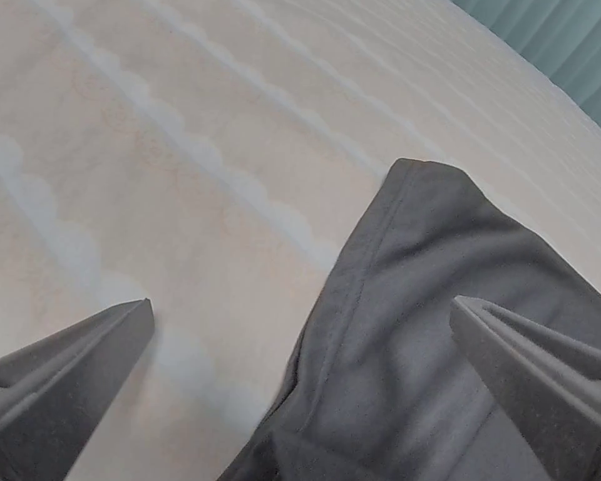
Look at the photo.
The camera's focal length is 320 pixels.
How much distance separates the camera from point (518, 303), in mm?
191
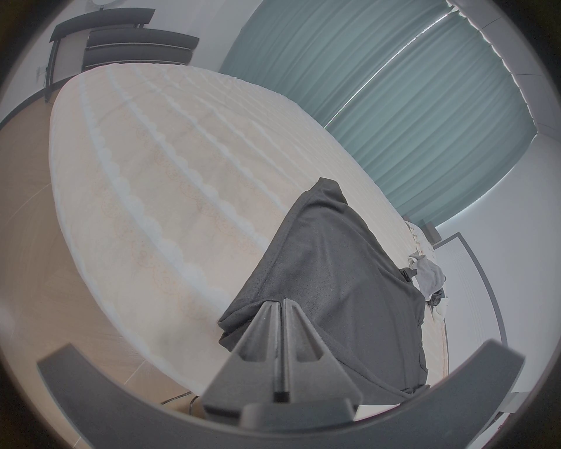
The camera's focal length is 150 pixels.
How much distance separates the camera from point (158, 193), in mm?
124
